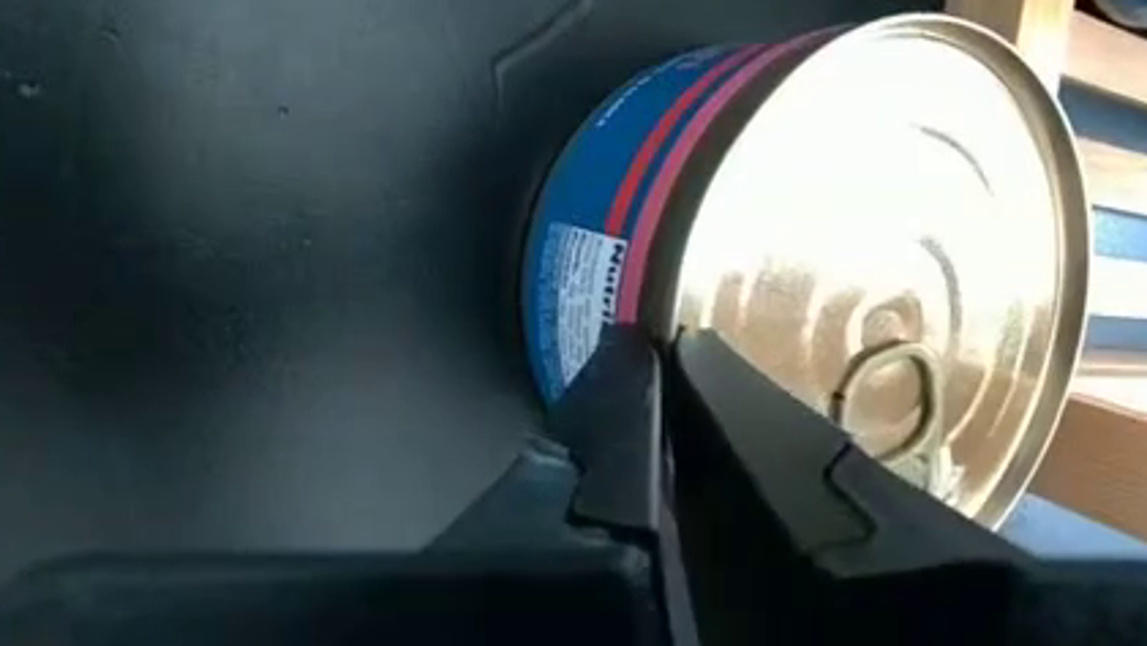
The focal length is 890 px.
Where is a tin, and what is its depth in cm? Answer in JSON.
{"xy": [810, 200], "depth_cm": 11.8}
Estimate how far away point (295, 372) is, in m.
0.124
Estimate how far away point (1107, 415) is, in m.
0.150
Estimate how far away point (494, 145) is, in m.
0.134
